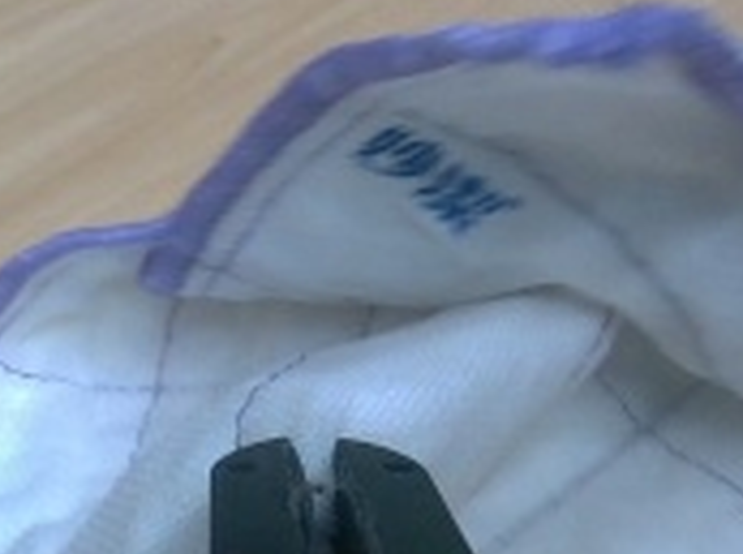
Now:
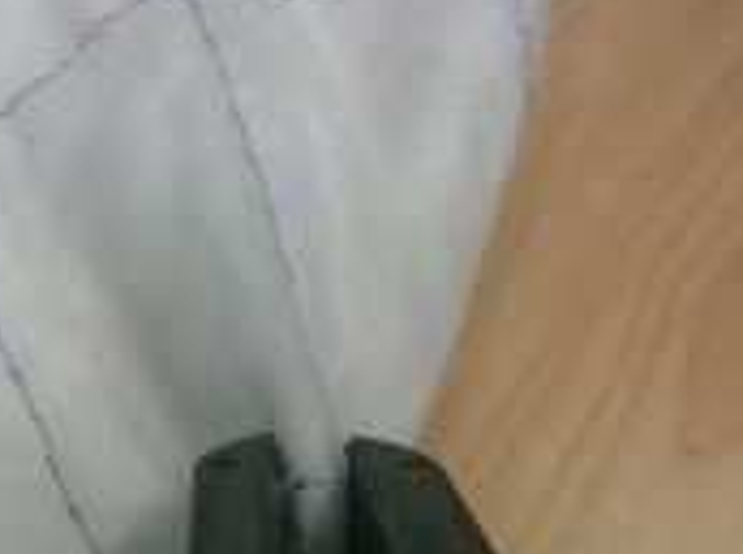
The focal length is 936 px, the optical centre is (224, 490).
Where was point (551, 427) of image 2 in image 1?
out of view
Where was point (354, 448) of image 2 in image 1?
on the gripper
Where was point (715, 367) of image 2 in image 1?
out of view
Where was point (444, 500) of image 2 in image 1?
on the gripper
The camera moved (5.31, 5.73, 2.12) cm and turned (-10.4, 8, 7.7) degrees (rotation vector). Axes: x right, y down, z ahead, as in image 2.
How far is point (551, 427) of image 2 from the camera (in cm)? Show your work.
Match in image 1: out of view, so can't triangulate
Estimated depth ≈ 12.0 cm
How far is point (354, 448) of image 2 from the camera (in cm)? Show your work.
Match in image 1: it moves with the camera, so can't triangulate
Estimated depth ≈ 9.8 cm
